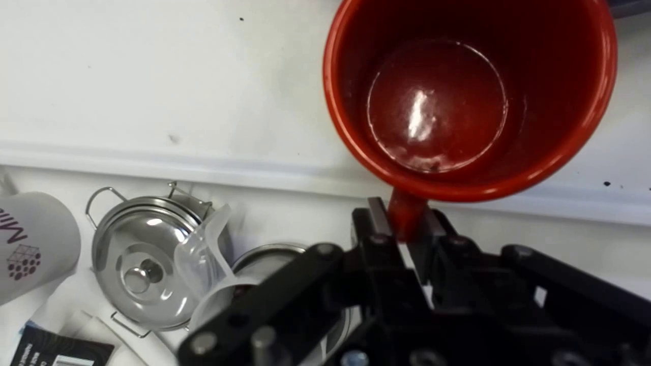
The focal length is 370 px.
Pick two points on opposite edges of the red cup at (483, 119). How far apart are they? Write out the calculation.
Physical span ≈ 8.4 cm
Endpoints: (332, 119), (600, 119)
Span in the image = 600 - 332 = 268 px
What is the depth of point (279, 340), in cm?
8.6
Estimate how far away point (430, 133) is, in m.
0.174
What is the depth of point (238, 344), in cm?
8.2
